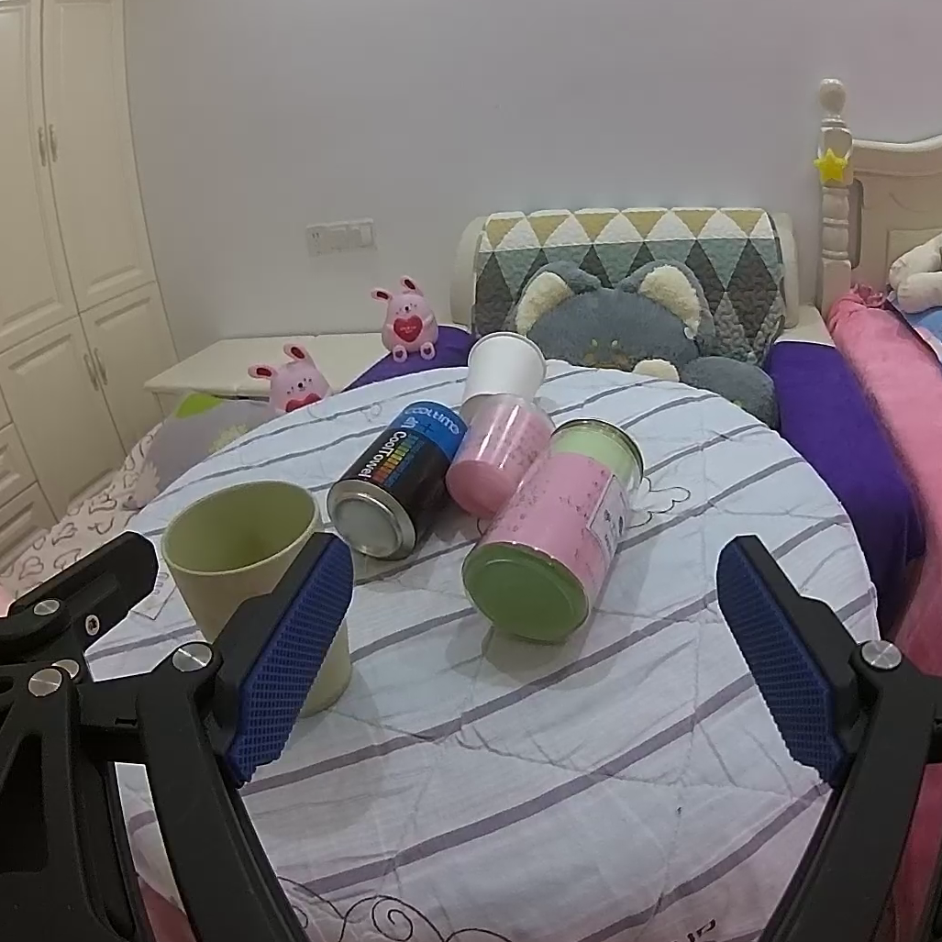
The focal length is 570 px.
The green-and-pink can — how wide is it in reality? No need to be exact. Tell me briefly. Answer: Somewhere near 6 cm.
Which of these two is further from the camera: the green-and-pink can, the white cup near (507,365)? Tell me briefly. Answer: It would be the white cup.
